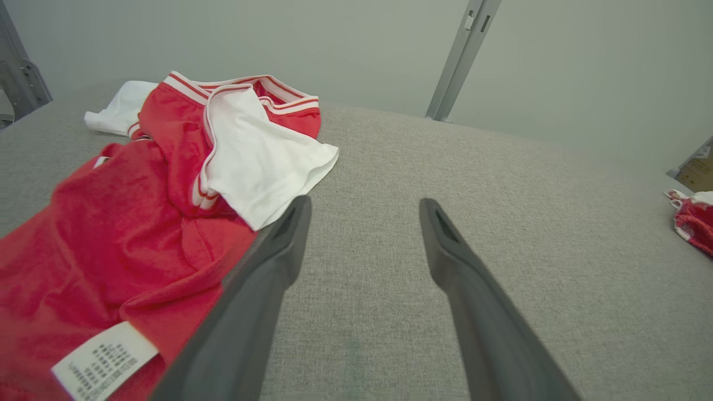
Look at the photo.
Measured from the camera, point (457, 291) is 7 cm away.
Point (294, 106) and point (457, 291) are 30 cm apart.
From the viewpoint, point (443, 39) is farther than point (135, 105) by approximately 33 cm.
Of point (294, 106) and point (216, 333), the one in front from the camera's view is point (216, 333).
